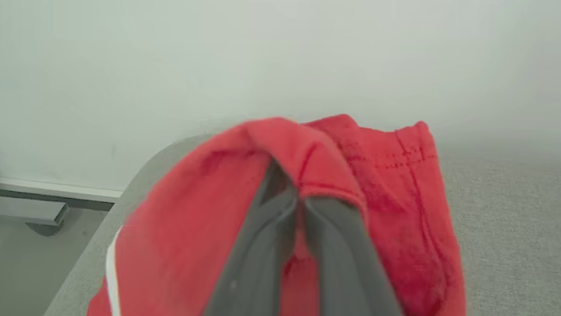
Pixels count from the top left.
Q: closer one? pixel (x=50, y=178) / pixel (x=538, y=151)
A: pixel (x=538, y=151)
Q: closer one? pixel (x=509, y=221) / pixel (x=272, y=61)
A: pixel (x=509, y=221)
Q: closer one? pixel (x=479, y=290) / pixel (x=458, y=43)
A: pixel (x=479, y=290)
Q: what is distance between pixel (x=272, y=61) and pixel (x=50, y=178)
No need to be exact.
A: 542 mm
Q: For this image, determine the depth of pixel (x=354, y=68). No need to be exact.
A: 444 mm
